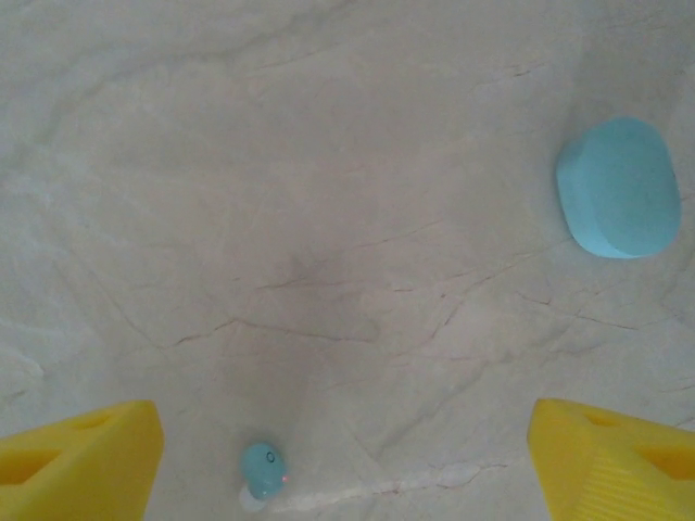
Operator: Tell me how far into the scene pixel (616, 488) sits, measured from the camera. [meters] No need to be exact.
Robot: Roughly 0.06 m
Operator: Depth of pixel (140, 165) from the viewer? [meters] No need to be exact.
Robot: Roughly 0.18 m
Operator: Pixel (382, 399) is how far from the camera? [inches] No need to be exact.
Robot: Roughly 7 in
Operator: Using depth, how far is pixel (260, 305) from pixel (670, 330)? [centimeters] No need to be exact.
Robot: Roughly 19 cm
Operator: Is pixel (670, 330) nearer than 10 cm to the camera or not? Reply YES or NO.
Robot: NO
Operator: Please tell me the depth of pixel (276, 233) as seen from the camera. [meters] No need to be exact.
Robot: Roughly 0.19 m
